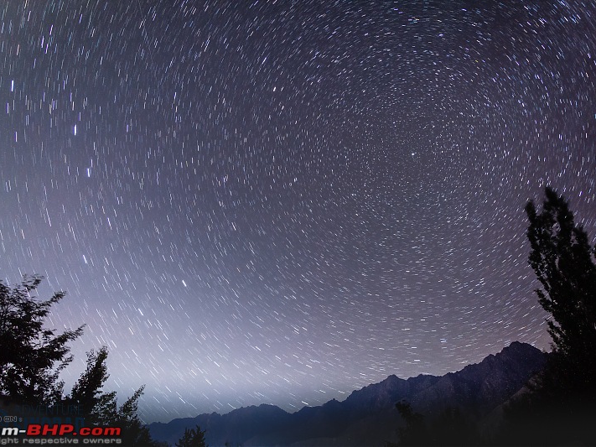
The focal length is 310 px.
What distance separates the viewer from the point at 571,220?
17.9m

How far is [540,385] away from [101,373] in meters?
31.1

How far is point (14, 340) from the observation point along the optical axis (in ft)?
44.6

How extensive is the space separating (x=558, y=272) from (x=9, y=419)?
2670 cm

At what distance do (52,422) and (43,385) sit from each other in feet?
9.15

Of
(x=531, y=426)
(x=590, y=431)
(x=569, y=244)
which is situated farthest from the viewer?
(x=531, y=426)

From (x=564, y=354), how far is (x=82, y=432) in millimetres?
23664

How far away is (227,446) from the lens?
6353cm

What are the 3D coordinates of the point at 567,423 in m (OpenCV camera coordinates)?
(14.59, 10.76, 16.51)

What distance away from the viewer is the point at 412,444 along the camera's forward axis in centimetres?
3067

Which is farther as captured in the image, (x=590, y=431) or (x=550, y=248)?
(x=550, y=248)

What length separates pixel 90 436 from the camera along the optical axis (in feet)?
39.8

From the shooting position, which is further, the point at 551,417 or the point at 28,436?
the point at 551,417

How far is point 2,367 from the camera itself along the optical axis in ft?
44.2

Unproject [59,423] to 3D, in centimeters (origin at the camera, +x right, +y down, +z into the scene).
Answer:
(-963, 805, 1245)

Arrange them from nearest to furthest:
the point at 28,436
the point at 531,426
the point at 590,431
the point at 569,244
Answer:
1. the point at 28,436
2. the point at 590,431
3. the point at 569,244
4. the point at 531,426

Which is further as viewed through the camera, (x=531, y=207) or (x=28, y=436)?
(x=531, y=207)

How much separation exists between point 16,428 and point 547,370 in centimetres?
2879

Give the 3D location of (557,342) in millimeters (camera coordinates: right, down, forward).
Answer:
(14401, 6583, 16931)

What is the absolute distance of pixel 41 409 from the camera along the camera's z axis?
14250 mm

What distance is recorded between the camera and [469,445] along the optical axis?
34040 mm

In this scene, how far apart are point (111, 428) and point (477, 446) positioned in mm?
37856

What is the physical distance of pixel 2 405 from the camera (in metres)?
12.4
